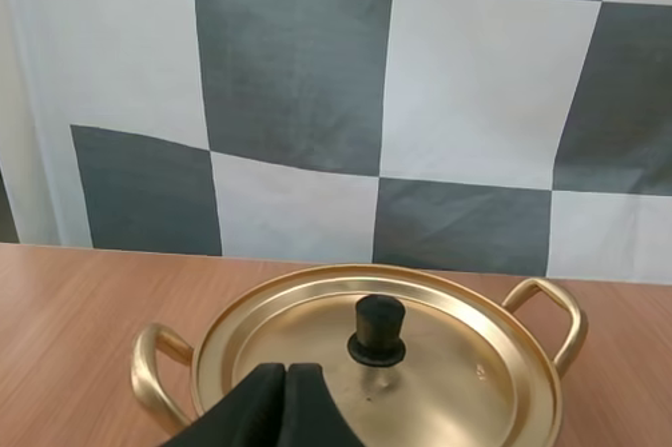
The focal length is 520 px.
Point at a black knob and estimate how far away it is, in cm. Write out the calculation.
Location: (376, 344)
Opposite edges: (375, 366), (377, 295)
Size in pixels = √((377 − 375)² + (366 − 295)²) = 71 px
Physical size ≈ 3.3 cm
Depth = focal length × physical size ÷ size in pixels = 520 × 3.3 ÷ 71 = 24.2 cm
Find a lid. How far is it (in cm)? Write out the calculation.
Location: (437, 378)
Opposite edges: (226, 310), (557, 433)
Size in pixels = √((557 − 226)² + (433 − 310)²) = 353 px
Physical size ≈ 16.8 cm
Depth = focal length × physical size ÷ size in pixels = 520 × 16.8 ÷ 353 = 24.7 cm
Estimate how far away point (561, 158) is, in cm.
45.3
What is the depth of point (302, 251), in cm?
49.5
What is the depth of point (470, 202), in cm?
46.1
